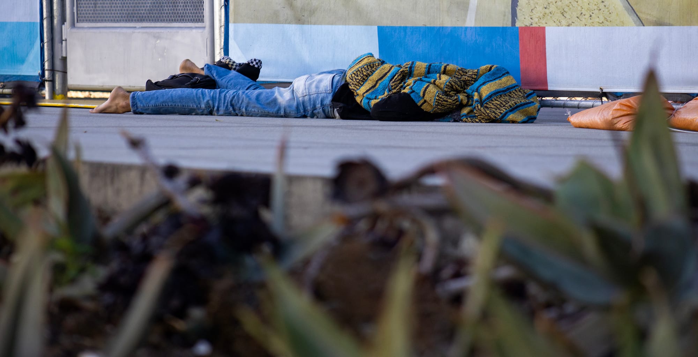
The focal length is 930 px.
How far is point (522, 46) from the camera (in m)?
4.048
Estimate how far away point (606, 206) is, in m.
1.634
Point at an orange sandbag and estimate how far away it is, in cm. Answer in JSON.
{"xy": [613, 115], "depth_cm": 288.6}
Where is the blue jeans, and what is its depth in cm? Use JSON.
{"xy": [245, 97], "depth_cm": 360.9}
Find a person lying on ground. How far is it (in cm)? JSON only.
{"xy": [348, 95], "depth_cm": 357.6}
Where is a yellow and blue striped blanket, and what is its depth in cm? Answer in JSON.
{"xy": [444, 89], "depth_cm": 339.6}
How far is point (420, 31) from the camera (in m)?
4.176
